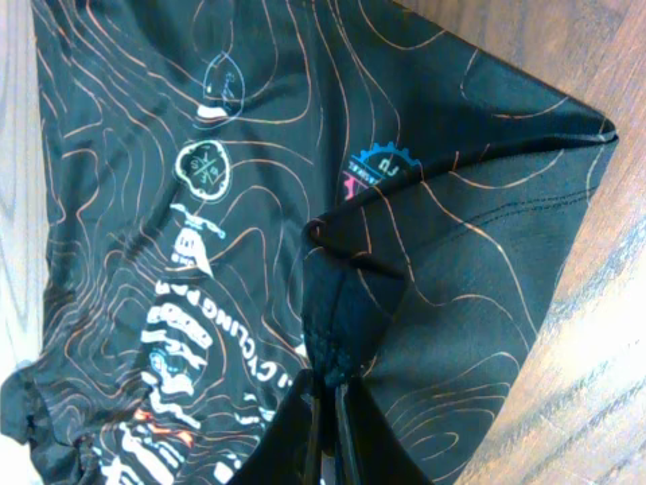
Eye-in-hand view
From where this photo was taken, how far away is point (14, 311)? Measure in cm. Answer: Its depth is about 50.9 cm.
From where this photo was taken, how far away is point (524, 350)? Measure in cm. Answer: Its depth is about 19.1 cm.
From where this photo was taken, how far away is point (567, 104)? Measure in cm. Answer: Its depth is about 15.7 cm.
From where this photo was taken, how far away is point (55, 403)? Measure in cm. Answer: Its depth is about 48.5 cm.
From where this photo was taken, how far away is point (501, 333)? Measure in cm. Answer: Its depth is about 18.6 cm.
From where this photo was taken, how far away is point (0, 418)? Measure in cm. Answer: Its depth is about 51.6 cm.
